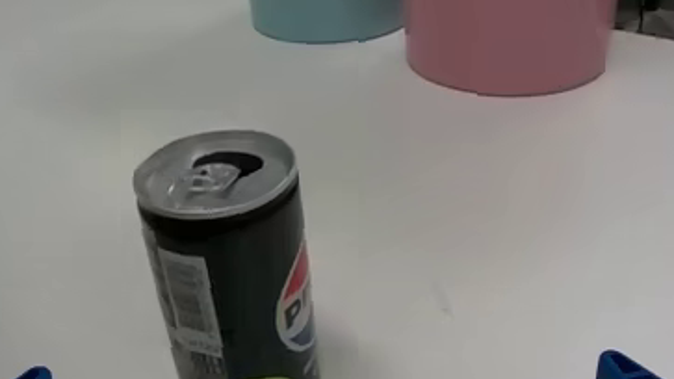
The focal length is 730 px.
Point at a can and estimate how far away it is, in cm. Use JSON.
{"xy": [229, 290], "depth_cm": 22.7}
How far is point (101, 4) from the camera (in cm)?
74.9
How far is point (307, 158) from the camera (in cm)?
44.6
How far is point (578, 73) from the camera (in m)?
0.500
